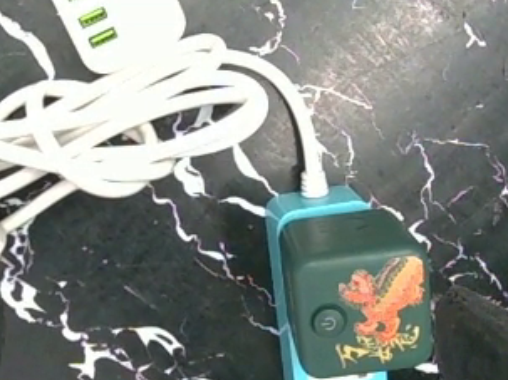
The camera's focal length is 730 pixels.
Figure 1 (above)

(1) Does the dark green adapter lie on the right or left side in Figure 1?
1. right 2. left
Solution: 1.
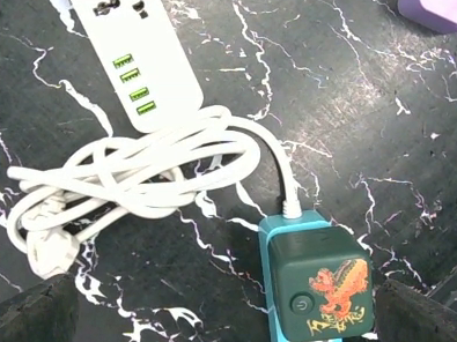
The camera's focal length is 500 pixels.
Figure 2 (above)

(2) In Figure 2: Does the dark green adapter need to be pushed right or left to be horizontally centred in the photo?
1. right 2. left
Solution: 2.
